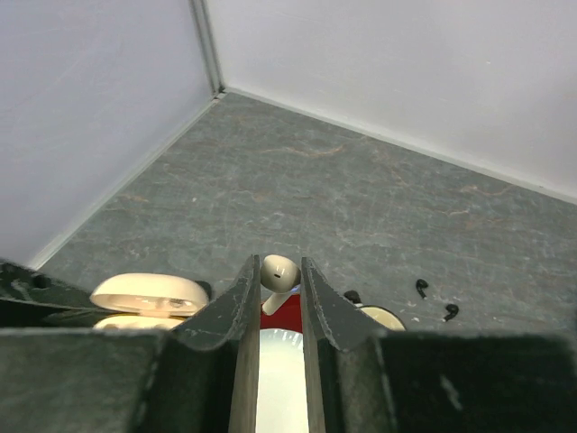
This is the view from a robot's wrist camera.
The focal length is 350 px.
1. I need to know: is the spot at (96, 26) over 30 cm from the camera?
yes
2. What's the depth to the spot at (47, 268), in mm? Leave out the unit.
616
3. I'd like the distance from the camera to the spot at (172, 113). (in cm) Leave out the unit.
86.0
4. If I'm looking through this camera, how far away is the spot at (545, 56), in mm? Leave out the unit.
535
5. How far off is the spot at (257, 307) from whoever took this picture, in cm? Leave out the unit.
9.3
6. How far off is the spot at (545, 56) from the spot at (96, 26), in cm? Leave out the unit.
74.5
